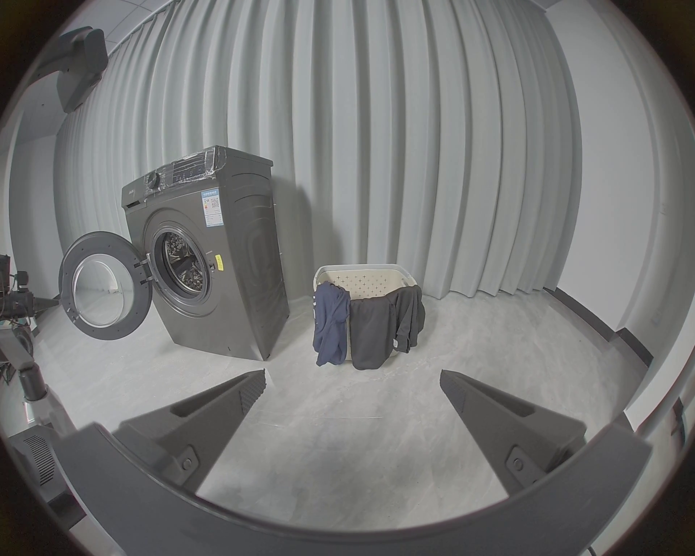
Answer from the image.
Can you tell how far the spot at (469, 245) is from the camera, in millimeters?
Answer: Roughly 1090 mm.
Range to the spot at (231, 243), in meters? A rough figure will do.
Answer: I'd say 0.53 m.
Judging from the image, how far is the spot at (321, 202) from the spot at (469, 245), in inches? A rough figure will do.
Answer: That's roughly 38 in.
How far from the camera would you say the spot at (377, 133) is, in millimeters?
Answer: I'd estimate 833 mm.
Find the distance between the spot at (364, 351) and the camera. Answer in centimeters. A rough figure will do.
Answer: Approximately 65 cm.
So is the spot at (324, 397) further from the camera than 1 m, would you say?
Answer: No.
